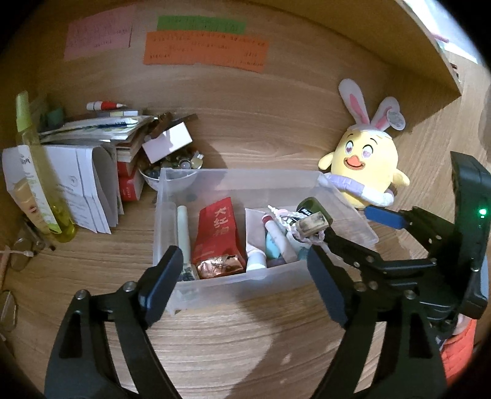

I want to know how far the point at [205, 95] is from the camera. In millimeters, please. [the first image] 289 millimetres
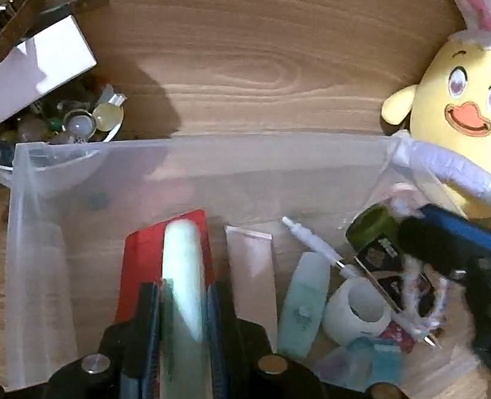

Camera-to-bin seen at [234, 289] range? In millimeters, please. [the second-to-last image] 156 millimetres
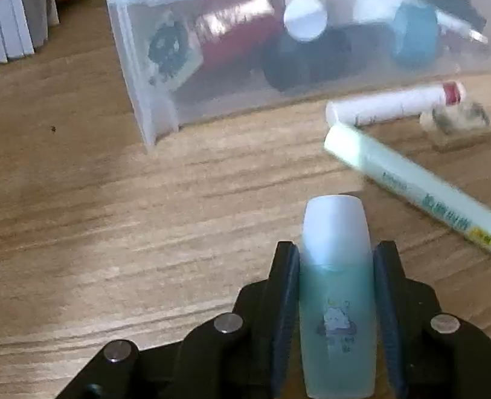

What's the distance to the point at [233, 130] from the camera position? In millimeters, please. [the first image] 344 millimetres
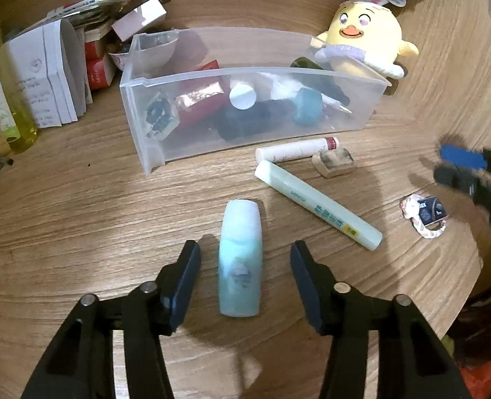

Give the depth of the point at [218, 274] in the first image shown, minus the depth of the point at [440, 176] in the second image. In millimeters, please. -114 millimetres
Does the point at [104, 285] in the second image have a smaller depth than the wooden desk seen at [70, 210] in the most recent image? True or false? false
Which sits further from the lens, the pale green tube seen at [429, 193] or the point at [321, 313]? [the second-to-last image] the pale green tube seen at [429, 193]
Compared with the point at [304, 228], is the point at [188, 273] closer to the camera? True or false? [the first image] true
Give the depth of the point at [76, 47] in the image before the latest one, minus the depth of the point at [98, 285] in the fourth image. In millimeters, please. 129 millimetres
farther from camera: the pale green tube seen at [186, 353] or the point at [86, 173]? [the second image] the point at [86, 173]
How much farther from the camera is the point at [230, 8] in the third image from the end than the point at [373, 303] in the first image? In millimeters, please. 205 millimetres
